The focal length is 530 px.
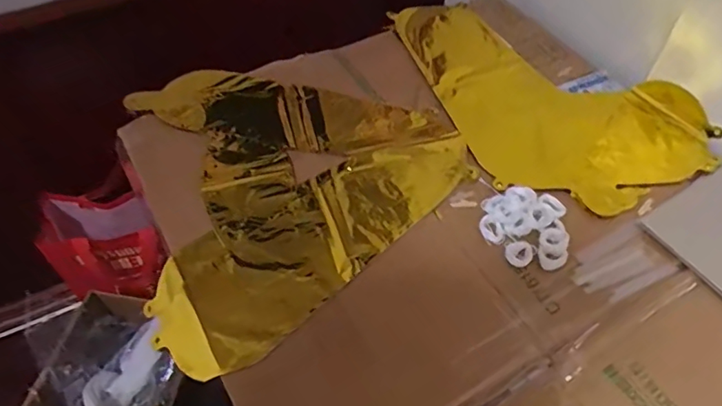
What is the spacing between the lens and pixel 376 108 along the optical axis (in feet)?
2.19

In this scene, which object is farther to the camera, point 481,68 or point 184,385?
point 184,385

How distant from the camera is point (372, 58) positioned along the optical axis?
2.441 feet

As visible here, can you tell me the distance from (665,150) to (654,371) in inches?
10.93

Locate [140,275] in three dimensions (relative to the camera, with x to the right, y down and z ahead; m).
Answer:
(-0.477, 0.157, 1.137)

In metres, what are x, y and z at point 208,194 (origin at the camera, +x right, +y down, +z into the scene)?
(-0.163, -0.009, 0.560)

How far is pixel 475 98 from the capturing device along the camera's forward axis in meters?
0.67

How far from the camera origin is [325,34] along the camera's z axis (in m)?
1.08

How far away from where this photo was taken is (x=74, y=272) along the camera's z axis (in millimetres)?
1101

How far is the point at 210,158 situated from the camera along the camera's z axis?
0.60 metres

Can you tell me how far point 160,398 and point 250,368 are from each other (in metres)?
0.59

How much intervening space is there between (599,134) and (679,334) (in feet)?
0.82

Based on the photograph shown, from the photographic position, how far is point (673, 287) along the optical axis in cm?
49.0

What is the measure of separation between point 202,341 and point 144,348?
562 millimetres

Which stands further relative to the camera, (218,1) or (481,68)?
(218,1)

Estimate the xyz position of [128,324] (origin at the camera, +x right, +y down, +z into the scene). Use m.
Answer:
(-0.457, 0.239, 1.033)

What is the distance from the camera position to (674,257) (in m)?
0.51

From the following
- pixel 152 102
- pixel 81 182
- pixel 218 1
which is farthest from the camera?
pixel 81 182

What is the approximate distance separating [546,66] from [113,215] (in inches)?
35.74

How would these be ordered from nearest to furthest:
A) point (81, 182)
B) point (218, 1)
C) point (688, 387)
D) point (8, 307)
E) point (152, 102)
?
point (688, 387) < point (152, 102) < point (218, 1) < point (81, 182) < point (8, 307)

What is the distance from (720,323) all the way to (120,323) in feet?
3.23

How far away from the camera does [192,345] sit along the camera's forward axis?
0.47 meters

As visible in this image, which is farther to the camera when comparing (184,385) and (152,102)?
(184,385)
